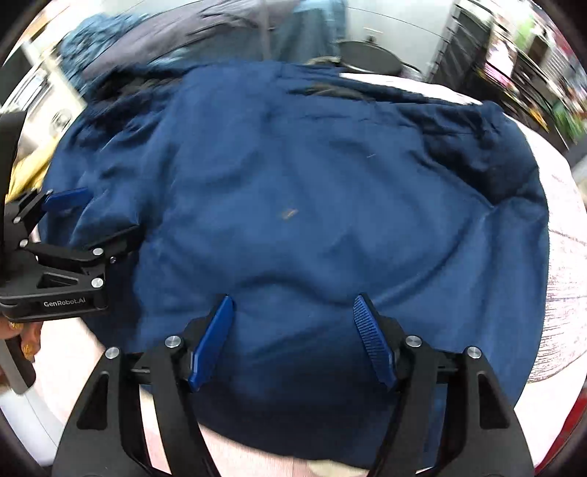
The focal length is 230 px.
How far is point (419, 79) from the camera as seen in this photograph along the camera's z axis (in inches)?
34.97

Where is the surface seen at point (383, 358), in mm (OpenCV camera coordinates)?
(34, 44, 73)

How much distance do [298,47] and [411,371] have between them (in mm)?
949

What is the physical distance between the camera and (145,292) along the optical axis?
5.16 inches

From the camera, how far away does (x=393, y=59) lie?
0.713 metres

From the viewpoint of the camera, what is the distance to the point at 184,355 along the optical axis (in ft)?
0.226

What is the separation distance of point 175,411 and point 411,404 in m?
0.066

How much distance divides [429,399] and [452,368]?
22 mm

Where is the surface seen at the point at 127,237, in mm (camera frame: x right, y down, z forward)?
(-119, -3, 128)

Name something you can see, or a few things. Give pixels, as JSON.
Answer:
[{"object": "knitted pinkish cloth", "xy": [565, 257]}]

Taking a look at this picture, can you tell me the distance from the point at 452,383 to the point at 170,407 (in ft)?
0.304

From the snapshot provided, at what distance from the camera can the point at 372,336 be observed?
0.283 ft

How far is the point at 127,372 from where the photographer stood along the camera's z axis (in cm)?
5.3

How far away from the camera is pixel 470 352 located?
6.0 cm

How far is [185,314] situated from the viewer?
0.125 metres
